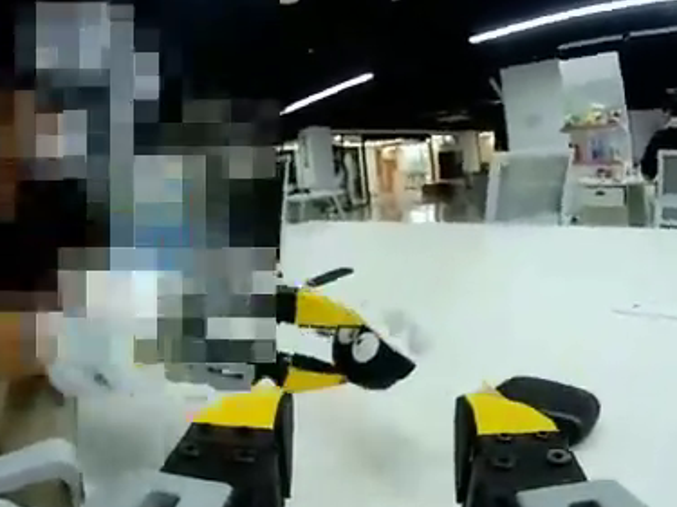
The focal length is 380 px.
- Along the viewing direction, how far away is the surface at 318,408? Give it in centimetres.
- 33.4 centimetres
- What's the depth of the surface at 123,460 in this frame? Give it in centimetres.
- 25.6 centimetres
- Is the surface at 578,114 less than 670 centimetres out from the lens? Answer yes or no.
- yes
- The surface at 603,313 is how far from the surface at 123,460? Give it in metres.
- 0.554 metres
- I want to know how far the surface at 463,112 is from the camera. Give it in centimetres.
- 481.6 centimetres
